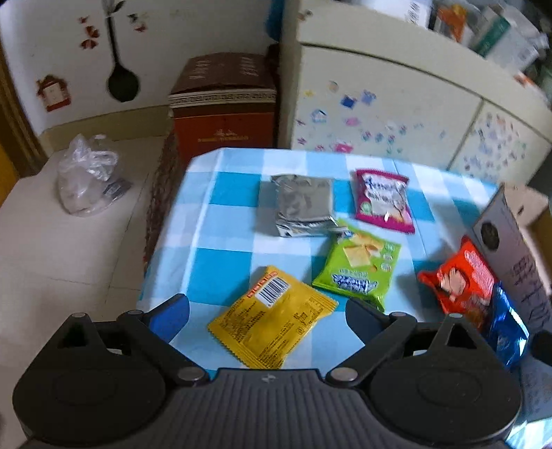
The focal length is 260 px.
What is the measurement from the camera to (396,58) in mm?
230

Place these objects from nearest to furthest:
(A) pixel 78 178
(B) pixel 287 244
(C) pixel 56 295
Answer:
(B) pixel 287 244 < (C) pixel 56 295 < (A) pixel 78 178

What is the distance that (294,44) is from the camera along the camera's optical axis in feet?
0.85

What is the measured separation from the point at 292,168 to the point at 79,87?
86.6 cm

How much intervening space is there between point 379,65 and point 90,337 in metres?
0.34

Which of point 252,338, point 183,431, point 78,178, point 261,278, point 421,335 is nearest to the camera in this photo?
point 183,431

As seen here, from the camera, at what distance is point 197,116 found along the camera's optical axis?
469 millimetres

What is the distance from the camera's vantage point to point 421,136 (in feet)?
1.03

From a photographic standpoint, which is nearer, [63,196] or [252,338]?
[252,338]

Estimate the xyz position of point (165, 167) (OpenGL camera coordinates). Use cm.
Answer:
(-31.1, 16.3, -67.4)

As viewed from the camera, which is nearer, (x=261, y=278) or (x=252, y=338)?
(x=252, y=338)

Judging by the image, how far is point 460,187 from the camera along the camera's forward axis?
334 millimetres

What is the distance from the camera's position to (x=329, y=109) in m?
0.29

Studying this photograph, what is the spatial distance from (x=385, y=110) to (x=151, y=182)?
0.63 meters

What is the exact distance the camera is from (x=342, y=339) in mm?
193

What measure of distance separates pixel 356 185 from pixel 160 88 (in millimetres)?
719

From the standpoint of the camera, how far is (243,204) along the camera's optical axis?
0.914ft

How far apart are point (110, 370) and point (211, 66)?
0.61 meters

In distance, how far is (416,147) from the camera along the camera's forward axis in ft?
1.07

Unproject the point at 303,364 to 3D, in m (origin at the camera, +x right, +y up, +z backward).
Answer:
(0.022, -0.108, -0.180)

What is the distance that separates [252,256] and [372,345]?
0.17 metres

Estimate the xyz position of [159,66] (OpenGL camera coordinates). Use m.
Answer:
(-0.350, 0.489, -0.630)

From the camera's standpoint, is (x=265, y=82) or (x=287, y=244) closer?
(x=287, y=244)
